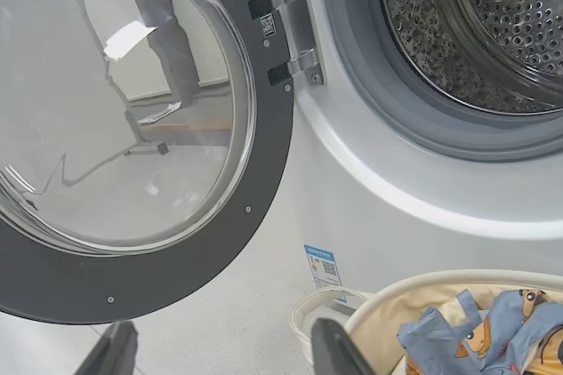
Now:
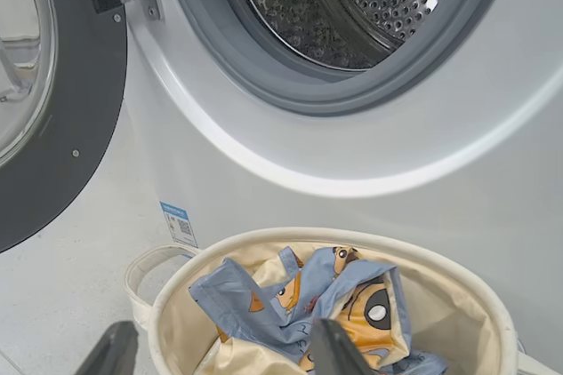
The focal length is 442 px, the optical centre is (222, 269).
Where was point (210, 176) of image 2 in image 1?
[364, 220]
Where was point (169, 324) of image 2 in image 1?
hidden
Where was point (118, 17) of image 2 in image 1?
[288, 87]
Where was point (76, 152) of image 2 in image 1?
[248, 208]
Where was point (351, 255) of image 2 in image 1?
[540, 297]
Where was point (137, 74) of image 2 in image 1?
[299, 133]
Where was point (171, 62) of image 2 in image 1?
[330, 120]
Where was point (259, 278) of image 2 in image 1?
[437, 321]
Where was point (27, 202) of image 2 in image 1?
[208, 252]
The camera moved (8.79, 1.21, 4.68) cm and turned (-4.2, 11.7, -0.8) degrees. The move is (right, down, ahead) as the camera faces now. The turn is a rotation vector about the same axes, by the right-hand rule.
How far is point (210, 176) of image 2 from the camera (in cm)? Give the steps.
In image 1: (364, 220)
Lens distortion: small
Corrected for the turn = (364, 220) rotated by (4.2, -11.7, 0.8) degrees = (271, 191)
Parallax in x = 271 - 210 = 61 px
Pixels from centre = 271 - 222 = 49 px
Depth = (focal length * move right - pixels from centre * move ahead) / parallax = (442 * 8.79 - 49 * 4.68) / 61 = (3885.18 - 229.32) / 61 = 3655.86 / 61 = 59.9 cm
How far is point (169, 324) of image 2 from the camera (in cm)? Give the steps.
In image 1: hidden, so can't triangulate
Depth by eye: about 43.4 cm
